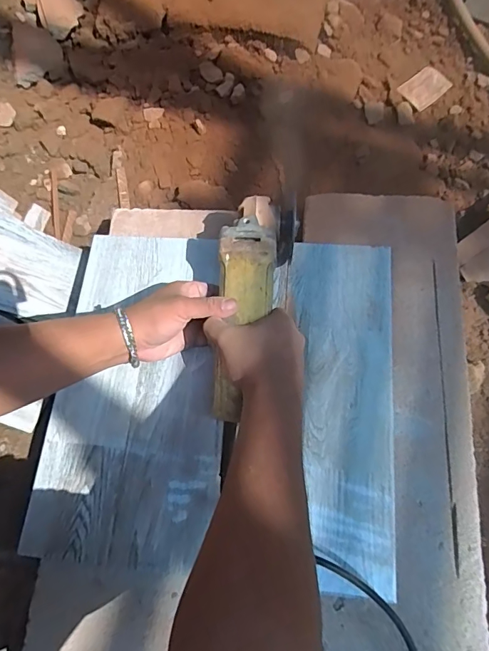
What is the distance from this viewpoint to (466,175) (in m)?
0.694

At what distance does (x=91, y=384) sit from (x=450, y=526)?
431 mm

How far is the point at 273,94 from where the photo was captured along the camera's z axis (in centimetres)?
73.1

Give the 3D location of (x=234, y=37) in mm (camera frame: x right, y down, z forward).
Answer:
(-18, -510, 760)

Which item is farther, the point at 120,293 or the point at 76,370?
the point at 120,293

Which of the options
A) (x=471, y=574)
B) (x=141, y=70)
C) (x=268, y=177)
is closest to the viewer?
(x=471, y=574)

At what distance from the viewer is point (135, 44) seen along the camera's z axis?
2.605ft

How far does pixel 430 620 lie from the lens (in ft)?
1.400

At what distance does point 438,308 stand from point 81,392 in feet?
1.466

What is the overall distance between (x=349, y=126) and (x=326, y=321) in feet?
1.271

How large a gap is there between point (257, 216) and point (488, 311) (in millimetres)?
365

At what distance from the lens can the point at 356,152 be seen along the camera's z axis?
68.5 centimetres

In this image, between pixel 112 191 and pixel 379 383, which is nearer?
pixel 379 383

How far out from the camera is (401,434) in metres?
0.485

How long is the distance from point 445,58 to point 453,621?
868 millimetres

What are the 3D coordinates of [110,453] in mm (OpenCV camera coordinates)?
(-153, 146, 492)

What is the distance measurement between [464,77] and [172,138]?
525mm

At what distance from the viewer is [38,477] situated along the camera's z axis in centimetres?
48.9

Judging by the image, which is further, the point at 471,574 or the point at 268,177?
the point at 268,177

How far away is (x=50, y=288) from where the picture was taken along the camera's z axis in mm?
635

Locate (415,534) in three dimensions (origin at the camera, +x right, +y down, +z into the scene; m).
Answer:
(0.180, 0.220, 0.452)

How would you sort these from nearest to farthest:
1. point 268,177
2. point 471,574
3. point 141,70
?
point 471,574
point 268,177
point 141,70

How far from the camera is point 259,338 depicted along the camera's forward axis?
413 mm
